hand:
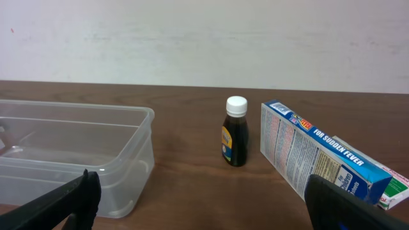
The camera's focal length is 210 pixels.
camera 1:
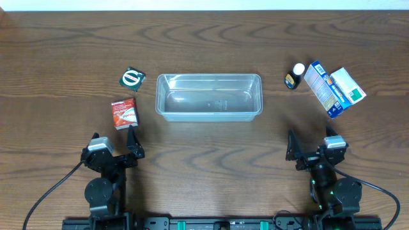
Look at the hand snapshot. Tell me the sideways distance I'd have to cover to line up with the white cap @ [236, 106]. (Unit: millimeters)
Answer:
right 46 mm
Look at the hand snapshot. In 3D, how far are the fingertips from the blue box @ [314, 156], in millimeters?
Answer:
191 mm
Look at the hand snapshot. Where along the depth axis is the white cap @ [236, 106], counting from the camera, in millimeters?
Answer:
290 mm
